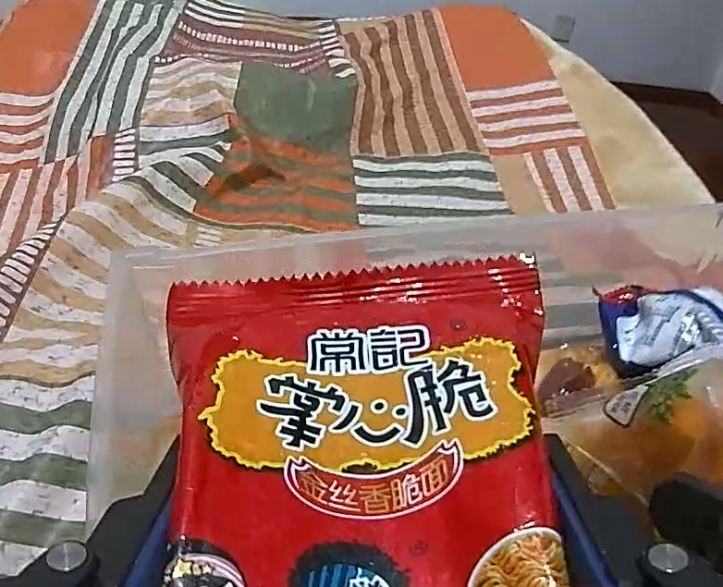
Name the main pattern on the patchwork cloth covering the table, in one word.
Stripes

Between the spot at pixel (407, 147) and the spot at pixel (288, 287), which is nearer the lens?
spot at pixel (288, 287)

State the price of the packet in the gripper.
Can't tell from the photo.

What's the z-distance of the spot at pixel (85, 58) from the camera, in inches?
19

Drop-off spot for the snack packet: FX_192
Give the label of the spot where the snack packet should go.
FX_192

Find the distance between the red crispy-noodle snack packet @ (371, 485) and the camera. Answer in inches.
4

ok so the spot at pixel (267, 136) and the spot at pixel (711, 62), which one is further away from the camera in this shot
spot at pixel (711, 62)

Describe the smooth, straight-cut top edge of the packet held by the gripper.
The packet's top edge is not smooth and straight but zigzag-cut.

